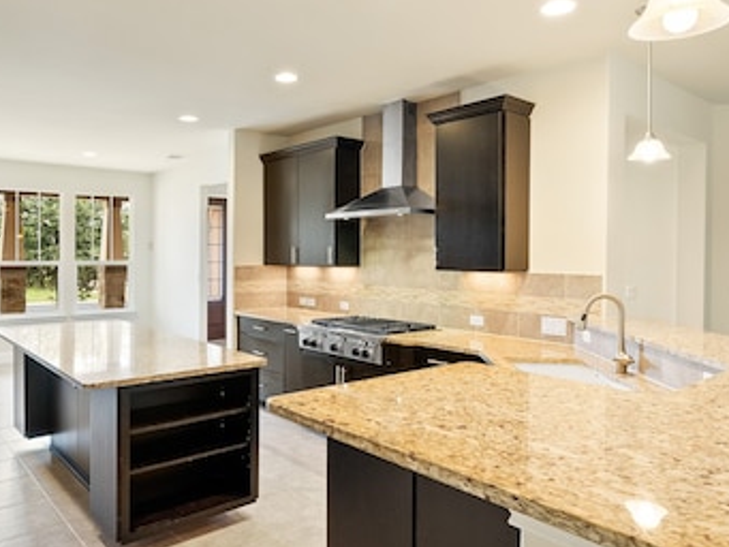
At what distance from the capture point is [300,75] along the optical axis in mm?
3767

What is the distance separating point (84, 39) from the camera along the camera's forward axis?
2.94 m

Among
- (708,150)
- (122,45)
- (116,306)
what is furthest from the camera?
(116,306)

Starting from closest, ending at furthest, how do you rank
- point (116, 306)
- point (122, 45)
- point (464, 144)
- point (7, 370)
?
point (122, 45) → point (464, 144) → point (7, 370) → point (116, 306)

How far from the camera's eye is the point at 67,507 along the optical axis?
3.00m

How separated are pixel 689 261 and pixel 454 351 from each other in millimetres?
2316

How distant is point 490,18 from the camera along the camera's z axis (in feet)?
9.52

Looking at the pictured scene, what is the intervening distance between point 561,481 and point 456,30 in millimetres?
2686

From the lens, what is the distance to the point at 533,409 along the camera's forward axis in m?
1.36

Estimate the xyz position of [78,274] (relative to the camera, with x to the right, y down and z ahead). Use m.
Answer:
(-3.95, 0.01, 7.36)

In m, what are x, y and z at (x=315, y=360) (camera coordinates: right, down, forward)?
(-0.42, 0.69, 4.55)

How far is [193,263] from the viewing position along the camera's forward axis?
286 inches

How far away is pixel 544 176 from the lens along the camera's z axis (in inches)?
152

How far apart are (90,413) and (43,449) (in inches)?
55.5

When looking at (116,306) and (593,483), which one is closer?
(593,483)

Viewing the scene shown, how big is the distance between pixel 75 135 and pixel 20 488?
355 centimetres

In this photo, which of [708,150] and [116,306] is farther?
[116,306]

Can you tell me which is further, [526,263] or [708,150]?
[708,150]

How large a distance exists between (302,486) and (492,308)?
178 centimetres

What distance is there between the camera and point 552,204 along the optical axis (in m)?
3.81

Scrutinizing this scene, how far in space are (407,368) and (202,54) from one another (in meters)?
2.38

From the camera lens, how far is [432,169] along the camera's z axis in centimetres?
453

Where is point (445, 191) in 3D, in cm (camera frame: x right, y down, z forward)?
(53, -57, 406)
